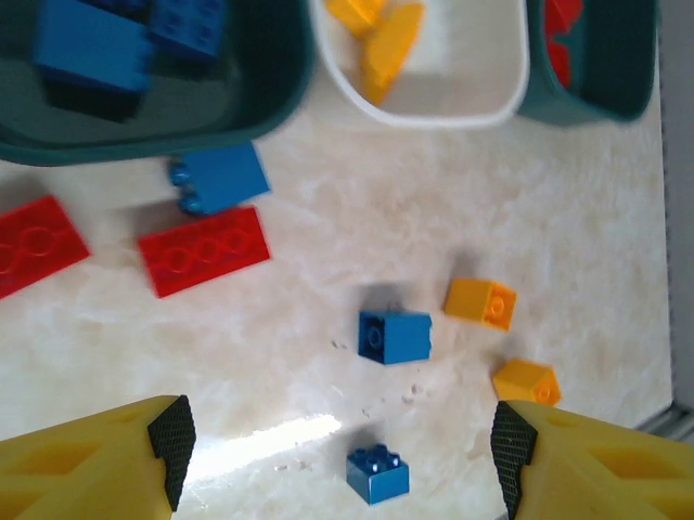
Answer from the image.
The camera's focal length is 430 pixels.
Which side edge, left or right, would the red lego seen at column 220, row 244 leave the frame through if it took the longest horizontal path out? right
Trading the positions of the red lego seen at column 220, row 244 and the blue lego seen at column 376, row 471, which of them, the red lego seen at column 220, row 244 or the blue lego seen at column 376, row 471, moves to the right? the red lego
